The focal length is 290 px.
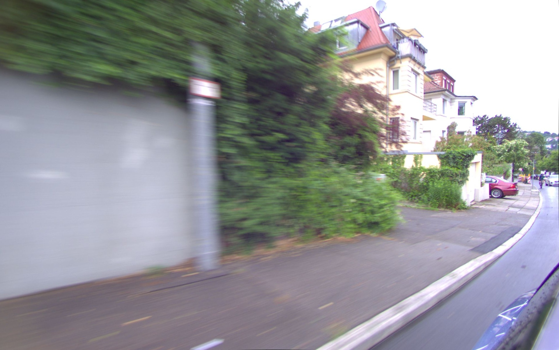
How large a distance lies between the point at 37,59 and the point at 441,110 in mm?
31379

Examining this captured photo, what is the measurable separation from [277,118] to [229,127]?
3.86 ft

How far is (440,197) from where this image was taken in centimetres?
1302

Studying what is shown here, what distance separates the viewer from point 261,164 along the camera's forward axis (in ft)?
15.4

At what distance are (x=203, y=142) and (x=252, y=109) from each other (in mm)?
1173

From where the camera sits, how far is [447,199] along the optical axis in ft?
42.5

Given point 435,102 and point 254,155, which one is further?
point 435,102

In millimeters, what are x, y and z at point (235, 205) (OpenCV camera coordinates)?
(-602, 484, 4266)

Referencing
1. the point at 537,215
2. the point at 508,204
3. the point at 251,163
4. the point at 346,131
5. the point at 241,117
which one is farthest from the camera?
the point at 508,204

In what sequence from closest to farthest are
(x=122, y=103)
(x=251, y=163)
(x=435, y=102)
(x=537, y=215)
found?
(x=122, y=103) < (x=251, y=163) < (x=537, y=215) < (x=435, y=102)

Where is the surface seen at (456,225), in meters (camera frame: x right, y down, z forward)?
(5.11, 1.46, 8.17)

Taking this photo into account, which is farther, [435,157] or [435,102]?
[435,102]

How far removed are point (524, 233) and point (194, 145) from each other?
841cm

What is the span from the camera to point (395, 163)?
50.7 ft

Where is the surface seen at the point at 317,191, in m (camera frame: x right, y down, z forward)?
(0.83, 0.38, 5.77)

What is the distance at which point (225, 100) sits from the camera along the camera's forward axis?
13.1 feet

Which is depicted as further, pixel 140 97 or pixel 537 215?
pixel 537 215

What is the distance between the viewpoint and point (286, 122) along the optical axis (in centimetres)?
476

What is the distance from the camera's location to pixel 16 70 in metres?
2.72

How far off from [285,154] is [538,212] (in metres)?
13.2

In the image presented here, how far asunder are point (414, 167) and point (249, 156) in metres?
12.2

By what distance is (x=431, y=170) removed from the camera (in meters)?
13.7

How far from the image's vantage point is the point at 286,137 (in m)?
5.05
